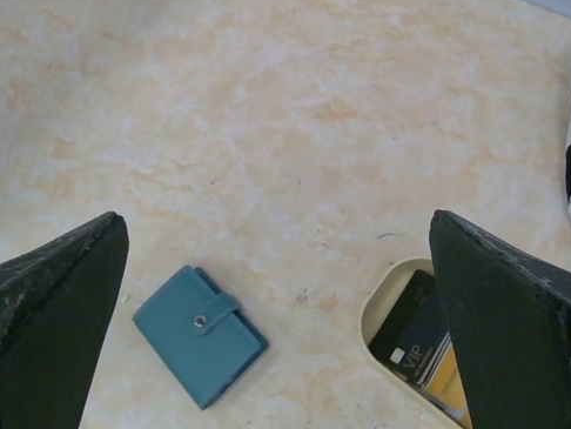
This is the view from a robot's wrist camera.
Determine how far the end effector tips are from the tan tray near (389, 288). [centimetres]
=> approximately 32.7 cm
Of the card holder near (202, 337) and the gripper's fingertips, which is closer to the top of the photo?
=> the gripper's fingertips
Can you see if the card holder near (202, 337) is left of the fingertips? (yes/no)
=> yes
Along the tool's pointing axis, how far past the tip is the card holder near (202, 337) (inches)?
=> approximately 3.1 in
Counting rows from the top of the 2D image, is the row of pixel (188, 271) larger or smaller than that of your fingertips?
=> larger
